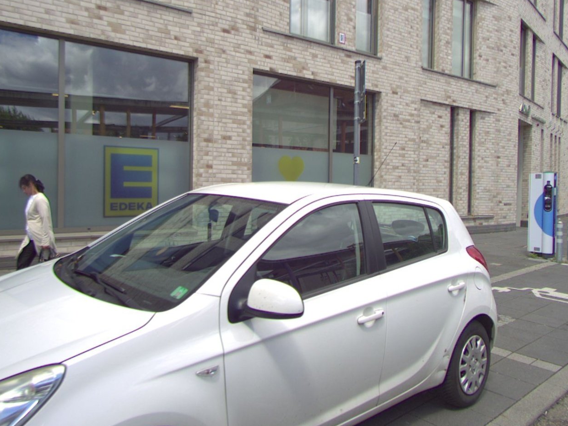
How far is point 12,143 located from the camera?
6.99 meters

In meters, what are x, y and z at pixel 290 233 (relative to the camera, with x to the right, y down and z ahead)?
(0.04, 0.14, 3.21)

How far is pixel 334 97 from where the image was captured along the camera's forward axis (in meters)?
13.7

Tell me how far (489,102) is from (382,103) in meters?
4.84

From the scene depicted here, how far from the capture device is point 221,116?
353 inches

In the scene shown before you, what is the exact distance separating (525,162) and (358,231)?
16.7m

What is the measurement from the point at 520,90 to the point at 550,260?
8.28 metres

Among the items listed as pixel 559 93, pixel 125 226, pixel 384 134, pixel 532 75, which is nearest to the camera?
pixel 125 226

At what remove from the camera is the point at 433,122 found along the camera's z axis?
43.0 ft

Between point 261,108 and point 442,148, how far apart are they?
19.9 ft

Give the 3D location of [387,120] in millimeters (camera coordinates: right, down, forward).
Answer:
(2658, -2309, 11879)

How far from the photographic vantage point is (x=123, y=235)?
2.87 metres

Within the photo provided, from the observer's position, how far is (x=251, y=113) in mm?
9865

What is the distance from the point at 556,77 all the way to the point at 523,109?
20.3 feet

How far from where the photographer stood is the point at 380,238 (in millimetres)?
3623

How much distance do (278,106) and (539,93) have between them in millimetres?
12920

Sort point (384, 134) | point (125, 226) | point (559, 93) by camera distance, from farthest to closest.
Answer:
1. point (559, 93)
2. point (384, 134)
3. point (125, 226)

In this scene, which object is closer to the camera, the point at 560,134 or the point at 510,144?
the point at 510,144

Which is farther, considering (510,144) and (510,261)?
(510,144)

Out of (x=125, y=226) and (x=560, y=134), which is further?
(x=560, y=134)

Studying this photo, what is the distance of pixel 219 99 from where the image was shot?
8906 mm

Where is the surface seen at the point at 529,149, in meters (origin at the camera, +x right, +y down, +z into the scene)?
(9.27, -2.32, 17.80)

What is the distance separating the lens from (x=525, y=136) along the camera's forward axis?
58.8ft
